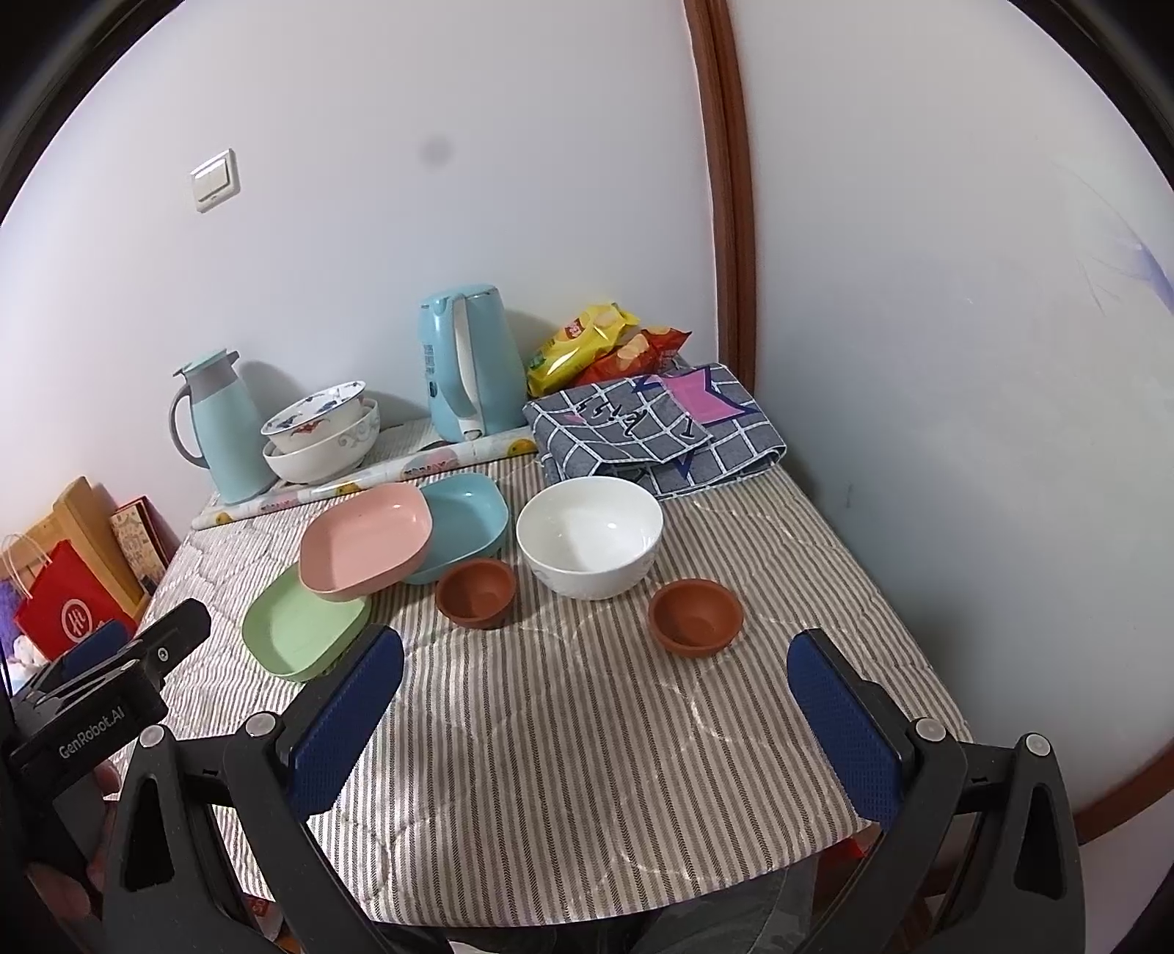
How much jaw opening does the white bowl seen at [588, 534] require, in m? 0.119 m or so.
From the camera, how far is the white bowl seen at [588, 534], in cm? It's 41.4 cm away.
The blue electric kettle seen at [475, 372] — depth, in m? Roughly 0.543 m from the viewpoint.
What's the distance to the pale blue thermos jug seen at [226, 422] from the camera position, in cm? Roughly 51.0 cm from the viewpoint.
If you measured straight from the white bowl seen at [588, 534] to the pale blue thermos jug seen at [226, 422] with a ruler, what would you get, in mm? roughly 584 mm
